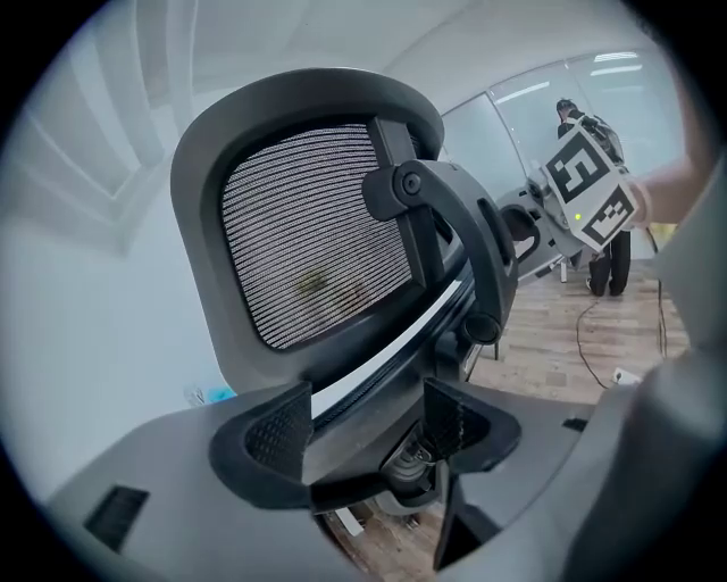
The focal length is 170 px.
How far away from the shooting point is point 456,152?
1952 millimetres

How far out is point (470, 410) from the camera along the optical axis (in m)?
0.05

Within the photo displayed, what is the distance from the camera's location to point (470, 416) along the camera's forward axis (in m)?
0.05
